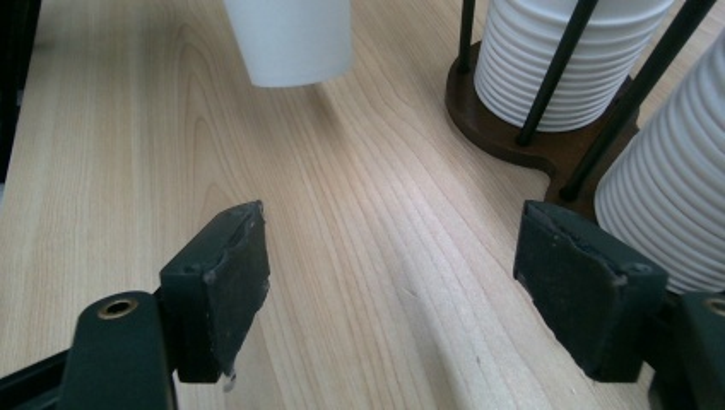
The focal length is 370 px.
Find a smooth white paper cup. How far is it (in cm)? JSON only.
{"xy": [293, 36], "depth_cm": 17.0}
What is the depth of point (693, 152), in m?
0.120
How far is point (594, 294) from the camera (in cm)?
7.1
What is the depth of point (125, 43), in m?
0.302
